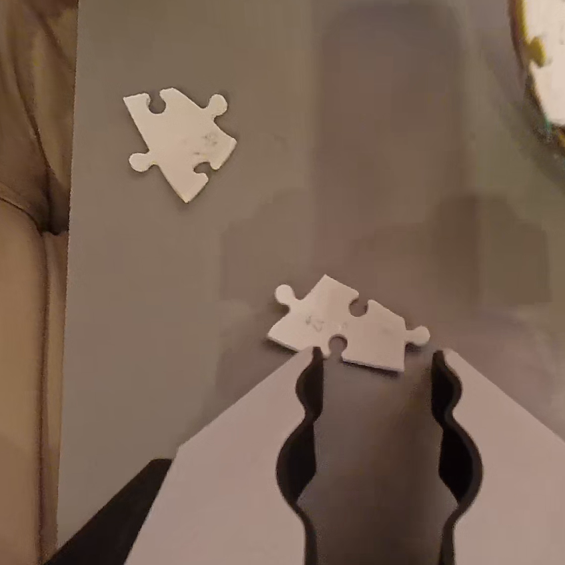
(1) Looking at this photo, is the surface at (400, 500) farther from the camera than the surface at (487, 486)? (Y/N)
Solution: Y.
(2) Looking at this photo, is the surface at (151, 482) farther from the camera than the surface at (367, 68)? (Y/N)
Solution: N.
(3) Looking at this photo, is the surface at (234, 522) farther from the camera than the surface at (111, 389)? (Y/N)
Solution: N.
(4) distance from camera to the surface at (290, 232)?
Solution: 0.175 meters.
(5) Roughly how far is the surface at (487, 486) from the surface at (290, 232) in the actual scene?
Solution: 0.111 meters.
